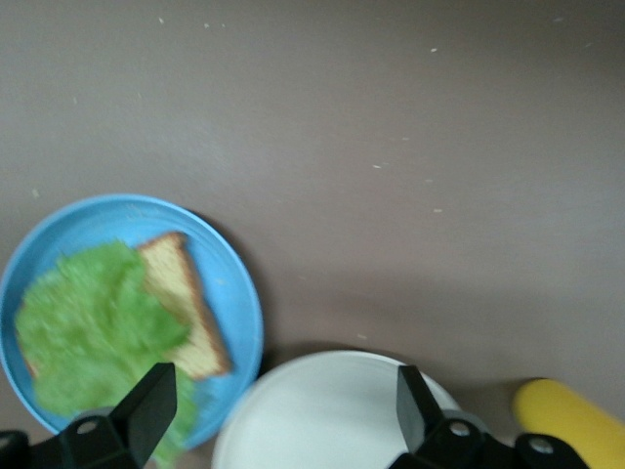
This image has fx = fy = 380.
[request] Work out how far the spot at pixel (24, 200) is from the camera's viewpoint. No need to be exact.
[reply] about 12 in
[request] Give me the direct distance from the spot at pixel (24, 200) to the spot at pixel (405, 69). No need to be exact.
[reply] about 13 in
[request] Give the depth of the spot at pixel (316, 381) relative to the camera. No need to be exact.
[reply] about 11 in
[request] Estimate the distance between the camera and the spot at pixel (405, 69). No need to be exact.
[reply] about 11 in
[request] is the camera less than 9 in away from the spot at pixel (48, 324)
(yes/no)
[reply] no
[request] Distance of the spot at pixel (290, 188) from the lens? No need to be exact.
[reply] about 12 in
